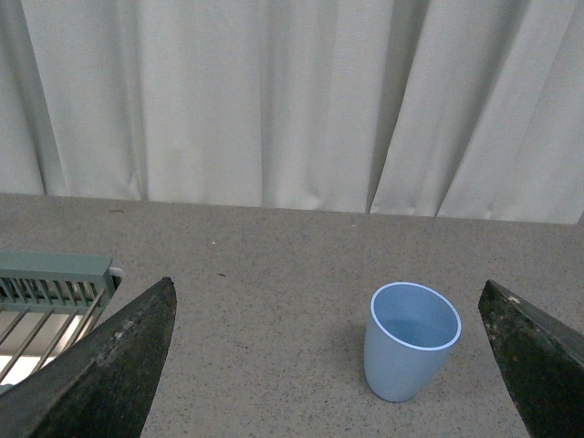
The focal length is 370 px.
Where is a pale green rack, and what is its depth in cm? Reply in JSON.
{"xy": [49, 285], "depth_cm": 47.9}
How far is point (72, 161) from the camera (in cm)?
61.7
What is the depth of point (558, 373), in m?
0.07
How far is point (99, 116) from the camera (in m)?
0.58
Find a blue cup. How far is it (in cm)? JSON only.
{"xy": [414, 326], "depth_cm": 37.1}
